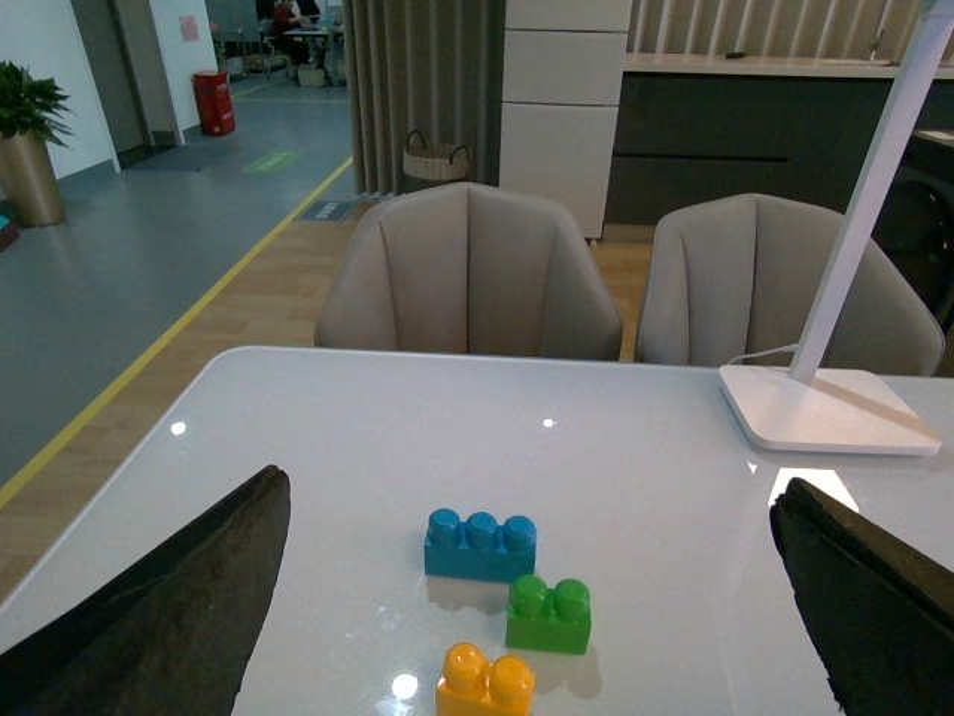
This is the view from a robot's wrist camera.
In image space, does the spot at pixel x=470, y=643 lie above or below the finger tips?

below

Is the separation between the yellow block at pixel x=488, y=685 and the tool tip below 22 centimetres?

no

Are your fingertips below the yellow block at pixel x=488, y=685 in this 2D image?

no

